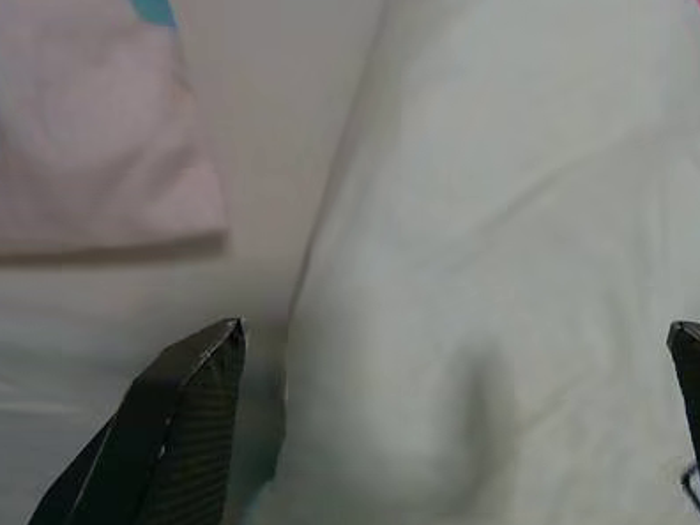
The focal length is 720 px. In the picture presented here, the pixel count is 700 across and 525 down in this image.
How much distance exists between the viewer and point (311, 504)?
25.5cm

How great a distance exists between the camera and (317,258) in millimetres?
260

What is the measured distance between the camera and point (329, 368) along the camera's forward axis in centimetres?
24.7

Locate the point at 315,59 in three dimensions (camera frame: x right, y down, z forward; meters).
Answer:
(-0.014, -0.085, 0.295)

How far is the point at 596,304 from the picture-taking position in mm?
239

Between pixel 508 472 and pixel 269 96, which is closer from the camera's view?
pixel 508 472

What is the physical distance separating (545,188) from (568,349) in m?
0.057

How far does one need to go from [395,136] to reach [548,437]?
119mm

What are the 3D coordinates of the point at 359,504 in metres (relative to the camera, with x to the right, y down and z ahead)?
(0.004, 0.084, 0.249)

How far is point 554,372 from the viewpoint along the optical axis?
0.237 meters

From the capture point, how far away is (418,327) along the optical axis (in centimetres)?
23.8

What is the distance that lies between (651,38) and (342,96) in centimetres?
12.6

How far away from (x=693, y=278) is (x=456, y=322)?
0.088 m

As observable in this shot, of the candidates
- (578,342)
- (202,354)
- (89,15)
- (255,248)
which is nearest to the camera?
(202,354)

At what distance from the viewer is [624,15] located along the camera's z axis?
271mm

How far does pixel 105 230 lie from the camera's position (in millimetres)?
236

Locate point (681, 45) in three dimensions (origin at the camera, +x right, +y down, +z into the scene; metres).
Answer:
(0.132, -0.087, 0.270)

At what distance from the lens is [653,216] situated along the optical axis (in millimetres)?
248

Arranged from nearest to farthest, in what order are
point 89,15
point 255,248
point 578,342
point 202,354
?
1. point 202,354
2. point 89,15
3. point 578,342
4. point 255,248

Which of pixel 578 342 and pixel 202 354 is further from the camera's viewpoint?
pixel 578 342

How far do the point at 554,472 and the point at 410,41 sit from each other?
0.170 m

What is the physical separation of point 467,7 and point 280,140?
0.294 feet

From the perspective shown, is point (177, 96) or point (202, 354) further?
point (177, 96)
